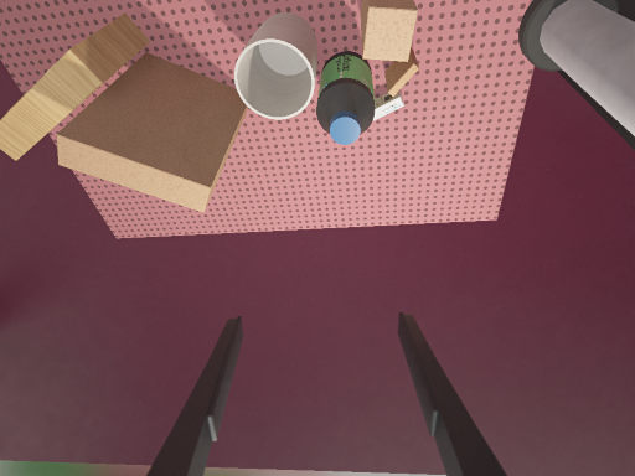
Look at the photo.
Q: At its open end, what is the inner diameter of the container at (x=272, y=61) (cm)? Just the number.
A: 7
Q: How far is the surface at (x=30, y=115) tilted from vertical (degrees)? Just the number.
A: 90
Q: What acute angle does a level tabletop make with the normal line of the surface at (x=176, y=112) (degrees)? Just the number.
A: 0
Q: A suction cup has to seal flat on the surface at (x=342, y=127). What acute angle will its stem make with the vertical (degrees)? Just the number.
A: 0
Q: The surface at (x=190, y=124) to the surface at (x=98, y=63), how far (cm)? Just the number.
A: 10
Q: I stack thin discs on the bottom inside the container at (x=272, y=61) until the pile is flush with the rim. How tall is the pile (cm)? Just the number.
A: 10
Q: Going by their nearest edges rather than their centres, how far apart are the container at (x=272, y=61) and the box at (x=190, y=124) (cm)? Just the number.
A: 4
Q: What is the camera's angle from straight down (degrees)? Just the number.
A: 44
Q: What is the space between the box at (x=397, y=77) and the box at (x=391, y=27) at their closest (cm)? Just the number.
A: 3
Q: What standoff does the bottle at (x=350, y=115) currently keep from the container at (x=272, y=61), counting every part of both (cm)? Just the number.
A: 1
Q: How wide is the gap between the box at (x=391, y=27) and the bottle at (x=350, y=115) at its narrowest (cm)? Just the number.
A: 4
